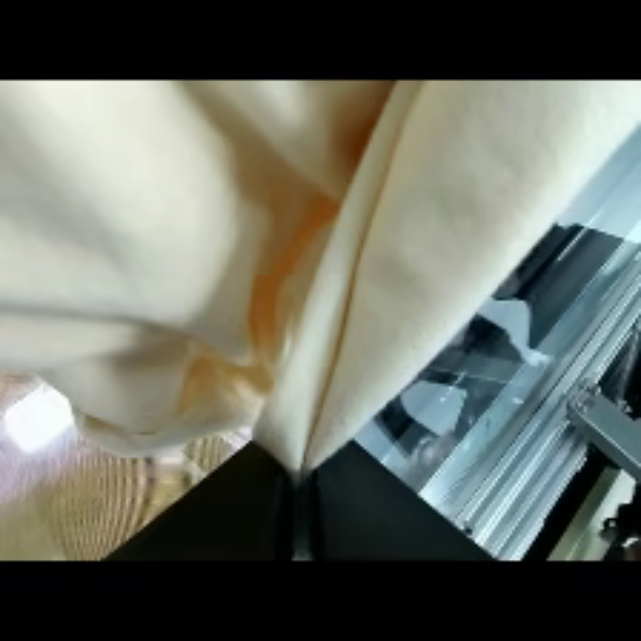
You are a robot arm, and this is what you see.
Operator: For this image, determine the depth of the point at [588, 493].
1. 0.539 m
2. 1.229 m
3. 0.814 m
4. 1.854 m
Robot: 1
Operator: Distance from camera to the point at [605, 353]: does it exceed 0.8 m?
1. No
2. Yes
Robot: 1
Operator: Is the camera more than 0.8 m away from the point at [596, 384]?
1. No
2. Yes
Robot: 1
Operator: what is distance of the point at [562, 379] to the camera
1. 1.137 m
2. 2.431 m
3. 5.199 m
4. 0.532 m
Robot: 4
